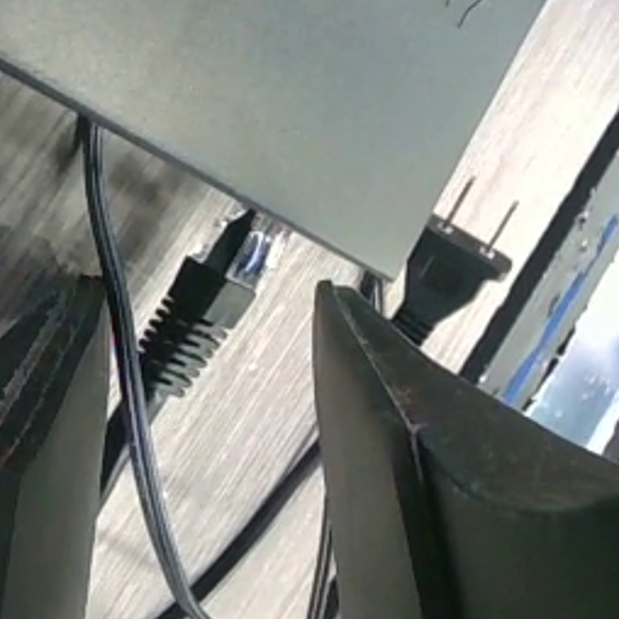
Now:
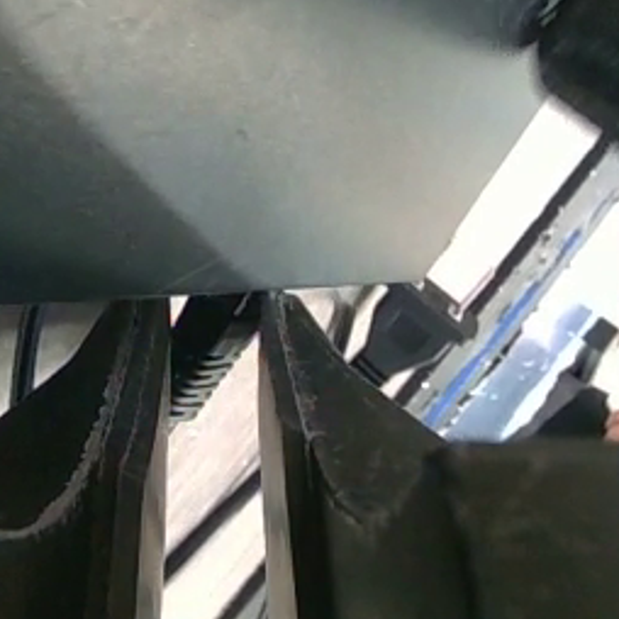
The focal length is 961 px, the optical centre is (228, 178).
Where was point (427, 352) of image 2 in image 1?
[465, 291]
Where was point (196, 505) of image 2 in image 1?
[263, 469]
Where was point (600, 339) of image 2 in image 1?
out of view
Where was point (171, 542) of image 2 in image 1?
[243, 510]
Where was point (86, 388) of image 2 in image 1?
on the gripper
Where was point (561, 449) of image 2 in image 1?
on the gripper
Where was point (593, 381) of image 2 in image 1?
out of view
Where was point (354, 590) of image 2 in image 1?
on the gripper
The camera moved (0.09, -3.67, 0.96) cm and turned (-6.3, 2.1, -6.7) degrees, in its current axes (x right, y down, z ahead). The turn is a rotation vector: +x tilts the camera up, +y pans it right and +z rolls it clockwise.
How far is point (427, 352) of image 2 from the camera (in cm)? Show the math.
Same point in image 1: (465, 291)
Lens distortion: small
Corrected for the turn = (465, 291) rotated by (6.3, -2.1, 6.7) degrees = (418, 209)
Shift in y = 209 - 352 = -143 px
Pixels from centre = 209 - 178 = 31 px
Depth = (focal length * move down - pixels from centre * move ahead) / shift = (961 * (-3.67) - 31 * 0.96) / (-143) = (-3526.87 - 29.76) / (-143) = -3556.63 / (-143) = 24.9 cm
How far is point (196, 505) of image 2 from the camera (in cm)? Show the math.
Same point in image 1: (263, 469)
Lens distortion: small
Corrected for the turn = (263, 469) rotated by (6.3, -2.1, 6.7) degrees = (200, 357)
Shift in y = 357 - 505 = -148 px
Pixels from centre = 357 - 178 = 179 px
Depth = (focal length * move down - pixels from centre * move ahead) / shift = (961 * (-3.67) - 179 * 0.96) / (-148) = (-3526.87 - 171.84) / (-148) = -3698.71 / (-148) = 25.0 cm
